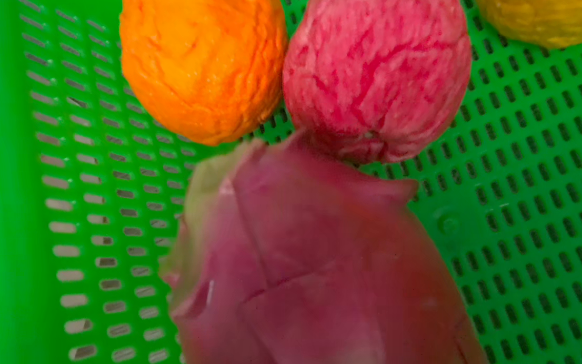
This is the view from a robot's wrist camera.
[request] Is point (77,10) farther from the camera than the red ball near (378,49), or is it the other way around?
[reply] point (77,10)
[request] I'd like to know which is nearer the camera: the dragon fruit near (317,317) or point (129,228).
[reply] the dragon fruit near (317,317)
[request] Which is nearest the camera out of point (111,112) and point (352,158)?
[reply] point (352,158)
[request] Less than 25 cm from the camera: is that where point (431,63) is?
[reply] yes
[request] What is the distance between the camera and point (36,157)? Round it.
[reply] 13 cm
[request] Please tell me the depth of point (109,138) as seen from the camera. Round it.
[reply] 15 cm
